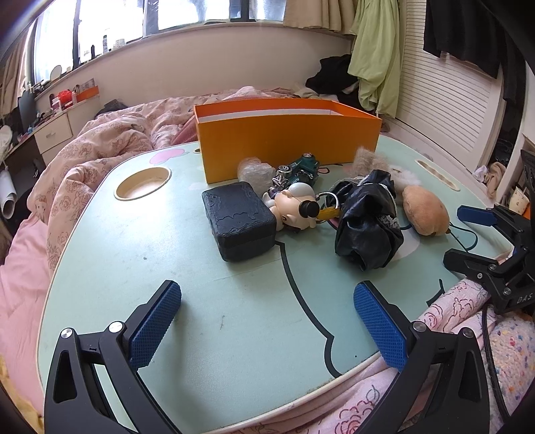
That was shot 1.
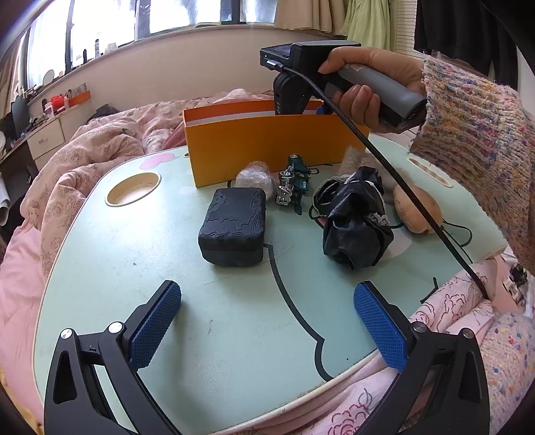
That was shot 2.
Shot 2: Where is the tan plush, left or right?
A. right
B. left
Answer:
A
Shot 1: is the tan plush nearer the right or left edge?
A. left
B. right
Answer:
B
